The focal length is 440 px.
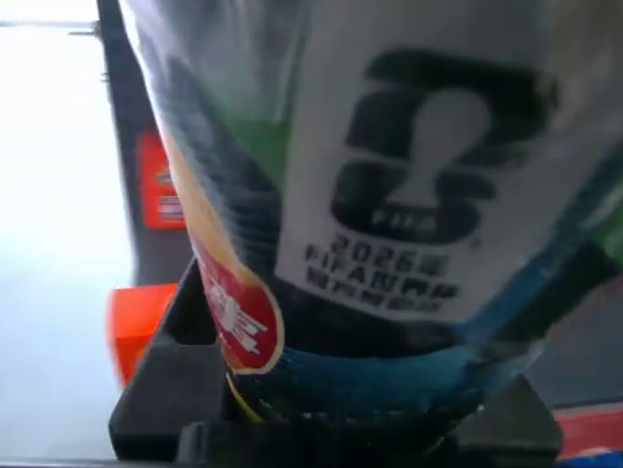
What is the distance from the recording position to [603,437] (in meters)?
0.400

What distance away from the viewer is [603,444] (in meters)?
0.402

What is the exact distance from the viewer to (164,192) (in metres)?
0.419

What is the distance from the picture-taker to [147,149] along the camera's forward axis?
0.412m

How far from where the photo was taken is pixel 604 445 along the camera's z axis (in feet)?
1.321

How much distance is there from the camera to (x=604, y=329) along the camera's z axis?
48.3cm

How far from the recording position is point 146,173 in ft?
1.376

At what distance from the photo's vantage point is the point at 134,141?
16.09 inches

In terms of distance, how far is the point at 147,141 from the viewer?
0.409 m
